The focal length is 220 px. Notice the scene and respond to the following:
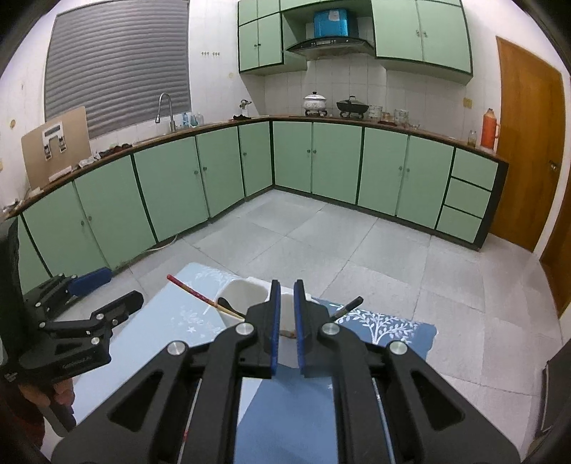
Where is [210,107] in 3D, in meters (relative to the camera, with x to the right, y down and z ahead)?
(-0.795, -1.317, 1.918)

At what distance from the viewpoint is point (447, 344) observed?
74.7 centimetres

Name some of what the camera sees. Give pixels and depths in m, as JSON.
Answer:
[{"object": "holder", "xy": [243, 289], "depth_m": 0.338}, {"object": "red chopstick", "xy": [193, 291], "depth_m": 0.254}]

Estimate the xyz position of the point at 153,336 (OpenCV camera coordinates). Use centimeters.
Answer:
(-27.6, 21.4, 35.8)

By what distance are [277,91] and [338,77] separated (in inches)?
32.11

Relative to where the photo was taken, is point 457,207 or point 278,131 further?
point 278,131

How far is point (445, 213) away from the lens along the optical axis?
136.4 centimetres

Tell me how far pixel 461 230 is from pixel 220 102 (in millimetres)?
2609

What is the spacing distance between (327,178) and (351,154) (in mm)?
338

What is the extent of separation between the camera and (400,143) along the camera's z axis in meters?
1.37

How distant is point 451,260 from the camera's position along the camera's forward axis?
1254 mm

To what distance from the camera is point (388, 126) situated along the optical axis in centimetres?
136.9

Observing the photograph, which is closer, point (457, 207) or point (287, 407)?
point (287, 407)

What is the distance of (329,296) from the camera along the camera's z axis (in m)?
1.10

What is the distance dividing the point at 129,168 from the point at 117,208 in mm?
269

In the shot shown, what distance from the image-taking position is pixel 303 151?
1936 mm

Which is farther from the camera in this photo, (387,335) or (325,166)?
(325,166)

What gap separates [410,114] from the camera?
5.205 feet
